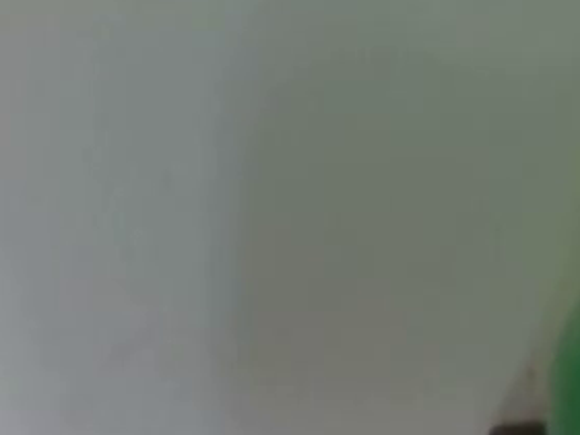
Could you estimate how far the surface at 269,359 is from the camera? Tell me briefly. Seen from the camera, the surface at 269,359 lies at a depth of 122 mm.
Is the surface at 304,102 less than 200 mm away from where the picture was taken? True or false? True.
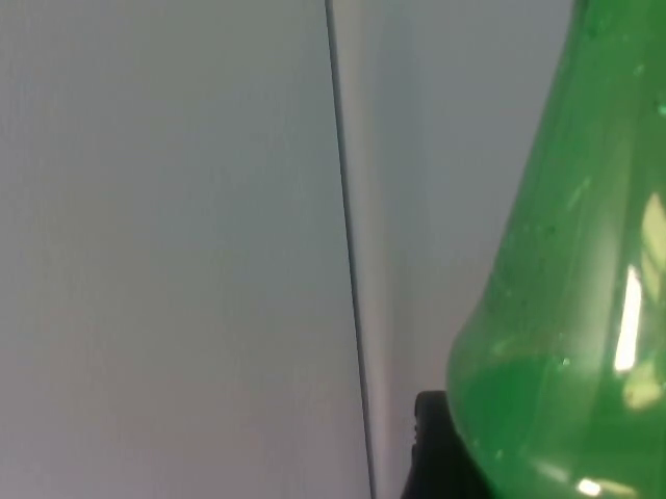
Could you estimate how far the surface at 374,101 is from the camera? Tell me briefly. Seen from the camera, the surface at 374,101 lies at a depth of 261 mm.
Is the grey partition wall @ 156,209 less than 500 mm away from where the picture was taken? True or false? True.
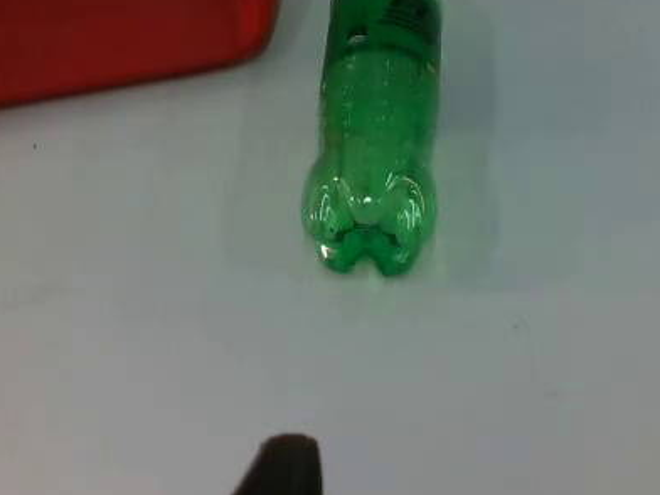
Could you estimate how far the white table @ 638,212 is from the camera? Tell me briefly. Seen from the camera, the white table @ 638,212 lies at a depth of 497 mm.
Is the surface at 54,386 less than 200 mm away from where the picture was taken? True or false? False.
